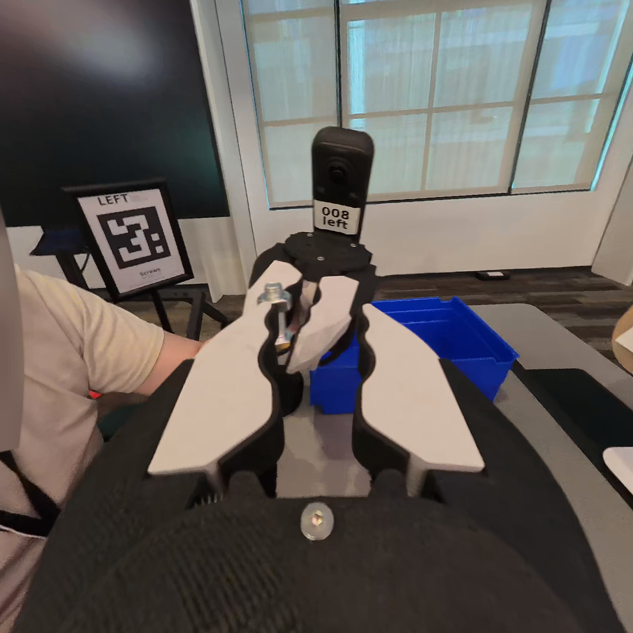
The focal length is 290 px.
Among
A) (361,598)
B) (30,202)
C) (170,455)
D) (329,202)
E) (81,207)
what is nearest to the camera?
(361,598)

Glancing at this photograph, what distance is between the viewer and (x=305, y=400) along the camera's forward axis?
1.610 feet

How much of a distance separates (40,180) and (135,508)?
75.12 inches

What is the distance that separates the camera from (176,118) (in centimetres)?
122.7

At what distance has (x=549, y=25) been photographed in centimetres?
214.9

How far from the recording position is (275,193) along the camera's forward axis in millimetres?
2793

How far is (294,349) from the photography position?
0.525 feet

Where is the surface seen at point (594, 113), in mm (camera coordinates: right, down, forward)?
(2272, -1650, 2337)

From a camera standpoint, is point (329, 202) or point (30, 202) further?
point (30, 202)

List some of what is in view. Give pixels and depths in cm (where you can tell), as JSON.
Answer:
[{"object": "bolt", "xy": [280, 324]}, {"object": "nut", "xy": [273, 296]}, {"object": "blue bin", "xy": [442, 333], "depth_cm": 59.8}]

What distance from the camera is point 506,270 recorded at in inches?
113.69

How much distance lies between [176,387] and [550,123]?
3.457m

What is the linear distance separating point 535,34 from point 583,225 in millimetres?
1587

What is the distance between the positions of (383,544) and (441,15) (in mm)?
3262

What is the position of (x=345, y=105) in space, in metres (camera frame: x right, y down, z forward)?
(0.250, -1.778, 2.460)

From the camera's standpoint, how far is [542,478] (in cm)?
5.9

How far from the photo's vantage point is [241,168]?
2605 mm
